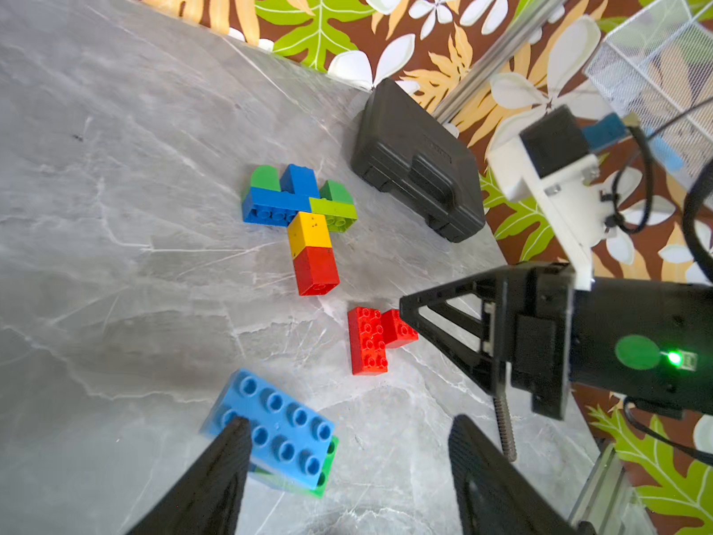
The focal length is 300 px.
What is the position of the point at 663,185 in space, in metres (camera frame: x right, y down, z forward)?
(0.486, -0.123, 0.485)

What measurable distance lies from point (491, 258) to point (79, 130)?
61.4cm

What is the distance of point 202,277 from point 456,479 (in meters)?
0.24

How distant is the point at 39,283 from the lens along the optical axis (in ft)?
0.64

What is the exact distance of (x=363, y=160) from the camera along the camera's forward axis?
1.388 feet

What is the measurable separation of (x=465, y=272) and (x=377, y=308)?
0.735 ft

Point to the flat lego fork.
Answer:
[301, 223]

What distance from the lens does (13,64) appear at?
9.35 inches

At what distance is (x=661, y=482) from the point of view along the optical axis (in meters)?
0.52

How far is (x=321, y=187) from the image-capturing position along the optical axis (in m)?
0.39

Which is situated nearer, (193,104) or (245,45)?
(193,104)

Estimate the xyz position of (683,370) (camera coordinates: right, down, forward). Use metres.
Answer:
(0.140, 0.041, 0.132)

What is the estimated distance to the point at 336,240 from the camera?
14.59 inches

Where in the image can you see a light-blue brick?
(276, 430)

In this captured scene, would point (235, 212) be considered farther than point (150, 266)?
Yes

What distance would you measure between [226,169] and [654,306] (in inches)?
13.76

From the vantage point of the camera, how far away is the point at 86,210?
0.745 feet

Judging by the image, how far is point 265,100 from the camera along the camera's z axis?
397mm

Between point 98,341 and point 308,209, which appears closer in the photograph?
point 98,341
